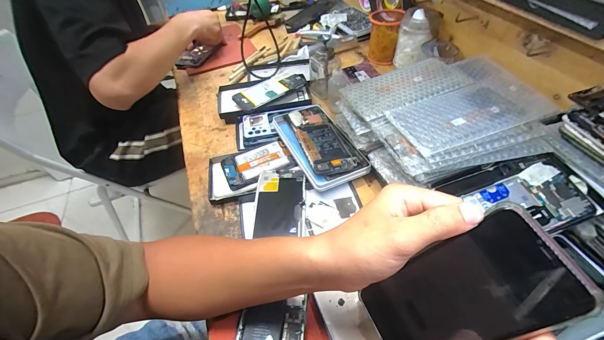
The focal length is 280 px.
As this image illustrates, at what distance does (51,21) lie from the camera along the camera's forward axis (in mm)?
464

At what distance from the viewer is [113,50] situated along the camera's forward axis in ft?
1.515

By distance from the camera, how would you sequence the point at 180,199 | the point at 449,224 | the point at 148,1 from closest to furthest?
the point at 449,224 → the point at 180,199 → the point at 148,1

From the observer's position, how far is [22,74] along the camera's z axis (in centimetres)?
72.4

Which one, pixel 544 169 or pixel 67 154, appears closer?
pixel 544 169

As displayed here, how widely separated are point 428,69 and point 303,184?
0.259m

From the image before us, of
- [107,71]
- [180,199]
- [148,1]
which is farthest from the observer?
[148,1]

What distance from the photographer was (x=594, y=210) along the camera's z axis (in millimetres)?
317

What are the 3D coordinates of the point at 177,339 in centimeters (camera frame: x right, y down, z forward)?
(-21.1, 28.7, 47.9)

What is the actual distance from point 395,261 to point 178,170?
0.777 metres

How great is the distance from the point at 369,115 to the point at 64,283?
37.1 centimetres

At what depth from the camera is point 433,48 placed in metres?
0.565

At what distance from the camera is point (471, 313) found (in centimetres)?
23.9

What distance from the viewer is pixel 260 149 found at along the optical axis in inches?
19.35

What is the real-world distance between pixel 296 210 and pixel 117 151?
0.536 metres

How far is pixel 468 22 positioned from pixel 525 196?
35.4cm

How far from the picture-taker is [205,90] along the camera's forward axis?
65.2cm

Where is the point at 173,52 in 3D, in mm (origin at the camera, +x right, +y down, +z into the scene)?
(-255, -233, 561)

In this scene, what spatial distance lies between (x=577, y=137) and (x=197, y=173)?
541 millimetres

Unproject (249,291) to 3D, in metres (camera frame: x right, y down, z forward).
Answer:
(-0.050, 0.118, 0.274)

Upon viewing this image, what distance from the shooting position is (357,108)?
0.396 metres

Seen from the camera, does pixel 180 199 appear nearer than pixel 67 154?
No

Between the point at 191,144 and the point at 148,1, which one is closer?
the point at 191,144
